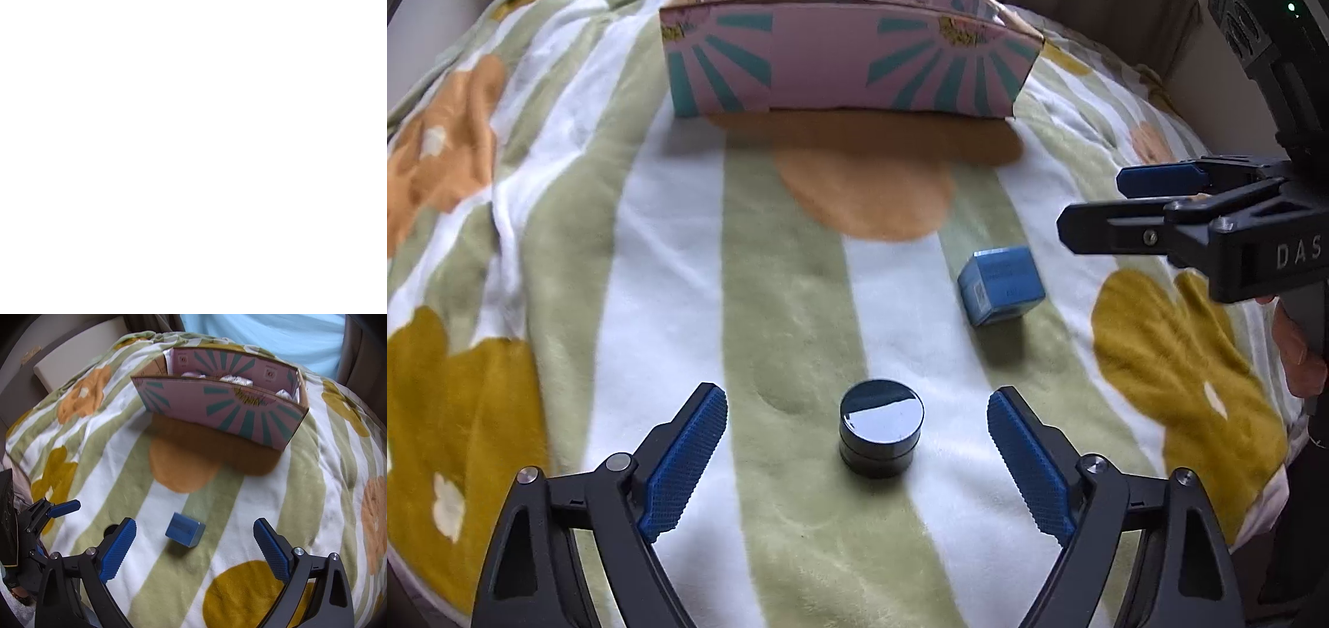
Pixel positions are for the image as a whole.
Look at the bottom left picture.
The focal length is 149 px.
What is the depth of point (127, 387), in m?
0.36
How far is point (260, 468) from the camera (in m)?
0.22
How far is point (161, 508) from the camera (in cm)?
22.2
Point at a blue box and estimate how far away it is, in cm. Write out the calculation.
Location: (185, 529)
Opposite edges: (169, 524), (201, 538)
Size in the image = √((201 − 169)² + (538 − 524)²) = 35 px
Real size ≈ 4.6 cm
Distance from the camera = focal length × real size ÷ size in the image = 149 × 4.6 ÷ 35 = 19.6 cm
